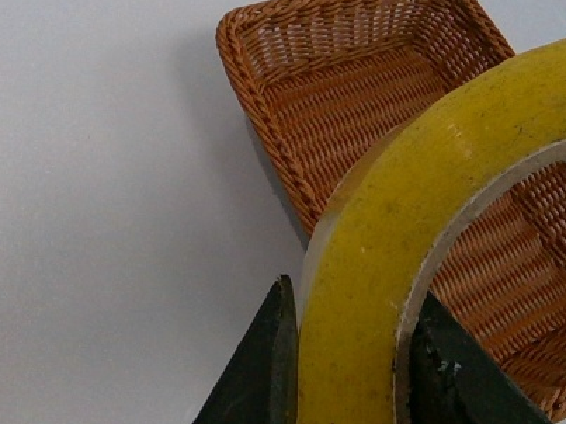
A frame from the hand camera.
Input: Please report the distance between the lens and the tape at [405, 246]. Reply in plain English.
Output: The distance from the camera to the tape at [405, 246] comes out to 8.5 cm.
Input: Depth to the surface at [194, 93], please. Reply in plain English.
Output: The estimated depth of the surface at [194, 93] from the camera is 45.9 cm.
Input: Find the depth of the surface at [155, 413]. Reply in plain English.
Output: The camera sees the surface at [155, 413] at a depth of 35.3 cm.
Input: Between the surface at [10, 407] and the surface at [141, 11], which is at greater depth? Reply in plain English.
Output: Between the surface at [10, 407] and the surface at [141, 11], the greater distance from the camera belongs to the surface at [141, 11].
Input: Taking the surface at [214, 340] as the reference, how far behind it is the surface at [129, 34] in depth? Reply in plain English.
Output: Compared with the surface at [214, 340], the surface at [129, 34] is farther from the lens by 9.4 cm.
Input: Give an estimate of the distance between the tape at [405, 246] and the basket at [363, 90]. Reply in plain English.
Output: As the crow flies, the tape at [405, 246] to the basket at [363, 90] is 42.0 cm.
